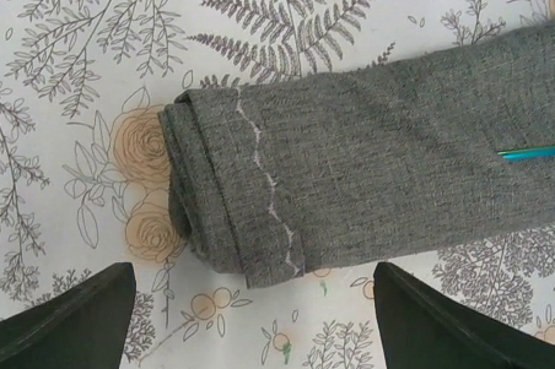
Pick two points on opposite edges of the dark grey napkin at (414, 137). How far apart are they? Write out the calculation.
Actual size ≈ 9.2 cm
Endpoints: (398, 61), (439, 248)
Apparent size = sqrt((439 - 398)^2 + (248 - 61)^2) = 191 px
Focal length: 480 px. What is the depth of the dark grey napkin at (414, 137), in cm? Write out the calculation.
Distance = focal length * actual size / apparent size = 480 * 9.2 / 191 = 23.1 cm
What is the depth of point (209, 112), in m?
0.196
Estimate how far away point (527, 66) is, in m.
0.230
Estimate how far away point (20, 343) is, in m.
0.084
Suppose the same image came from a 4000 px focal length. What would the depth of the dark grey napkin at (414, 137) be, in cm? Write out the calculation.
Distance = focal length * actual size / apparent size = 4000 * 9.2 / 191 = 192.7 cm
